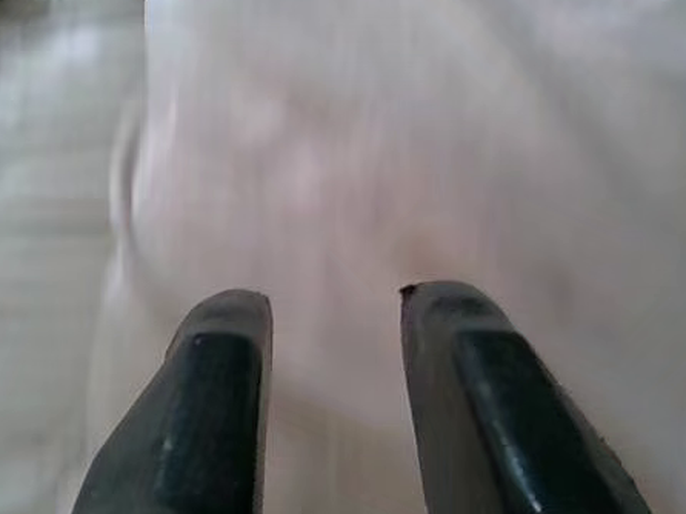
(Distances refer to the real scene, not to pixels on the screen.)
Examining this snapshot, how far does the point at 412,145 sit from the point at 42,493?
0.765 feet

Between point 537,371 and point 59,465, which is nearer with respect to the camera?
point 537,371

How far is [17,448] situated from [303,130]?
210mm

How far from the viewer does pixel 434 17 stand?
0.283 m

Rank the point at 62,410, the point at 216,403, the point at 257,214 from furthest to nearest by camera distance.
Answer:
the point at 62,410 → the point at 257,214 → the point at 216,403

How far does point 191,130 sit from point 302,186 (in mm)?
61

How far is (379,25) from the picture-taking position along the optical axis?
283 millimetres

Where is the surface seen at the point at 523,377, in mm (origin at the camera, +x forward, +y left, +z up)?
(66, -19, -13)

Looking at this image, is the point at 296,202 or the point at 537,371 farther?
the point at 296,202

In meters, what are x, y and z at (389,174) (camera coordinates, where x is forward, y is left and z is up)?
(0.230, -0.017, 0.030)

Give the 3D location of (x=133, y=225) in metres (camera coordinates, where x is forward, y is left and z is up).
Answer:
(0.232, 0.080, 0.012)

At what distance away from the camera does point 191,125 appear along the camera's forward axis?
0.852ft

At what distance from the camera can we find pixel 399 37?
0.277 m

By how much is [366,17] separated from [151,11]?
0.113 m

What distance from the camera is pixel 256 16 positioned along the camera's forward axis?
0.300 m

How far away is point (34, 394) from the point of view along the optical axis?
313mm

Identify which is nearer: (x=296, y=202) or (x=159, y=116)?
(x=296, y=202)

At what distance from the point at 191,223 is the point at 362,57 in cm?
10.8

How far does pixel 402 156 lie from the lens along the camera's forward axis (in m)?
0.235

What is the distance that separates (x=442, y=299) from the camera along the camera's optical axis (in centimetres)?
8.6

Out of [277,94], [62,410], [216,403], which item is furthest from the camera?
[62,410]

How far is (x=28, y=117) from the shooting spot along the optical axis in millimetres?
435

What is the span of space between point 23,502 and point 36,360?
2.94 inches
